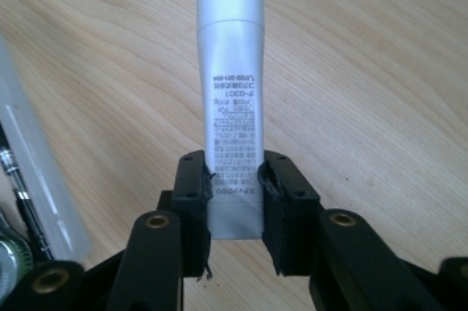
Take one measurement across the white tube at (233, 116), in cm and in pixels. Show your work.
Real span ~ 1.8 cm
Edge pixels: (204, 116), (261, 116)
Apparent span = 261 - 204 = 57 px
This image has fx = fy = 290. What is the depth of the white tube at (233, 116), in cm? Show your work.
Depth = focal length * real span / apparent span = 290 * 1.8 / 57 = 9.2 cm
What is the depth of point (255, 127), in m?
0.09
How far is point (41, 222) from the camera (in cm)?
18.8
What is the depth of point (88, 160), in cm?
20.1
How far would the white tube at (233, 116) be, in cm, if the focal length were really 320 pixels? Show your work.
Depth = focal length * real span / apparent span = 320 * 1.8 / 57 = 10.1 cm
